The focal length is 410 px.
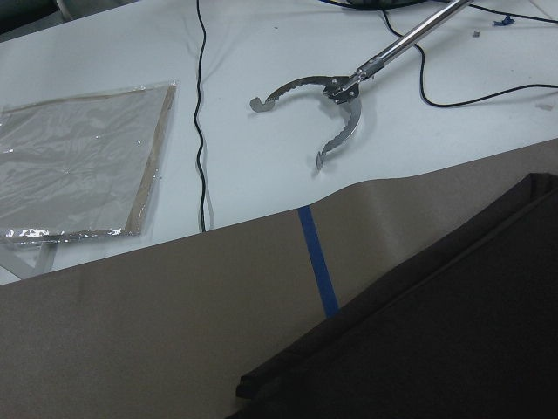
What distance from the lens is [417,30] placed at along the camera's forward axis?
20.90 inches

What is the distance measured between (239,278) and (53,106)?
1.756 feet

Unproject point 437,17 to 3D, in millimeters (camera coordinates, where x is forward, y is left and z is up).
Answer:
(526, -205, 252)

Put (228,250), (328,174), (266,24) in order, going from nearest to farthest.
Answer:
(228,250) < (328,174) < (266,24)

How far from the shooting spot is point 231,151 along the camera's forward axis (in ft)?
1.751

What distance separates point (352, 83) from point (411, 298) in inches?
13.54

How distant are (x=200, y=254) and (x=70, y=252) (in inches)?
9.57

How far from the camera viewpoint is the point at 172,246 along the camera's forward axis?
338mm

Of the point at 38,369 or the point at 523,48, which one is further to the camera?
the point at 523,48

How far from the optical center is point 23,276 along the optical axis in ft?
1.459

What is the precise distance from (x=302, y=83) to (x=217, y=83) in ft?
0.467

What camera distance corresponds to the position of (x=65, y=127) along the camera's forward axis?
0.618 meters

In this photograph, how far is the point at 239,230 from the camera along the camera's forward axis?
0.333 m

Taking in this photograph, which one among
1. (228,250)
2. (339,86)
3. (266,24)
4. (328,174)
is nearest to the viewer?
(228,250)

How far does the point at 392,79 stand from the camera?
1.813 feet

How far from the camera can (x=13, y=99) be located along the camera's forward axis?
2.321 feet

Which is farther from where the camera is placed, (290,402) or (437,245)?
(437,245)

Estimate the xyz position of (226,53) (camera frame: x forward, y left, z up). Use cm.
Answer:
(66.4, 8.7, 25.9)

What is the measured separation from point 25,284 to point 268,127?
333 mm

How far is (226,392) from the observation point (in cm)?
26.5

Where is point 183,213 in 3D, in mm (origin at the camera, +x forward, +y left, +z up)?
(489, 116, -2)

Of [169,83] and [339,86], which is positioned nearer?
[339,86]

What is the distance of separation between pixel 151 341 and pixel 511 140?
0.428 metres
